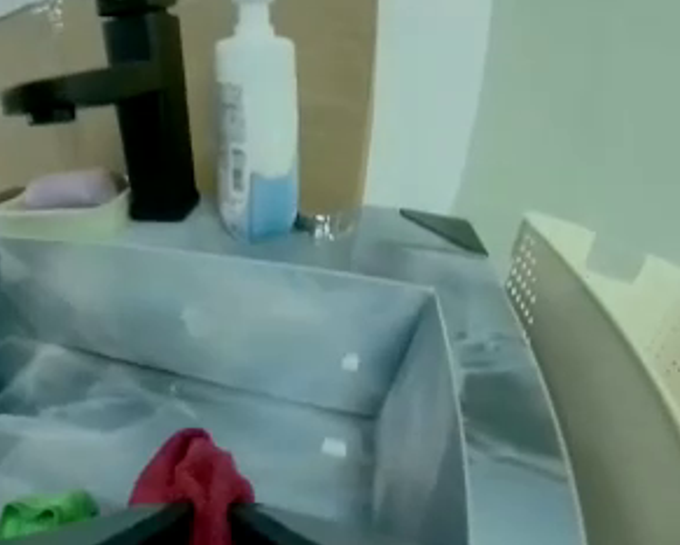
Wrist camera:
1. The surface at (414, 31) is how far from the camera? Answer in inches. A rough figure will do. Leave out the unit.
11
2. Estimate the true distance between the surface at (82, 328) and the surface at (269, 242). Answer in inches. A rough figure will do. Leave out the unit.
8
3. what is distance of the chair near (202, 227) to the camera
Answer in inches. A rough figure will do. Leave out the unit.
Chair not found
